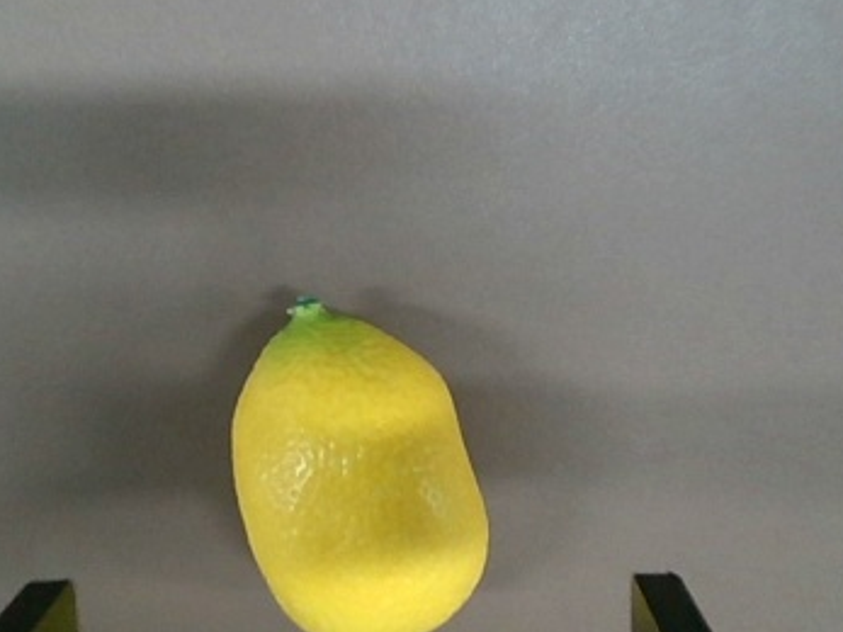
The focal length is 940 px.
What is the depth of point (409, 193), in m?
0.259
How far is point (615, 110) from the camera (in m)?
0.254
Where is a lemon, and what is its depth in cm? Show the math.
Location: (355, 484)
Opposite edges: (241, 507), (462, 440)
Size in pixels = √((462 - 241)² + (507 - 440)²) = 231 px
Actual size ≈ 5.8 cm
Distance = focal length · actual size / size in pixels = 940 · 5.8 / 231 = 23.6 cm
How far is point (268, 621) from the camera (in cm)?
28.6
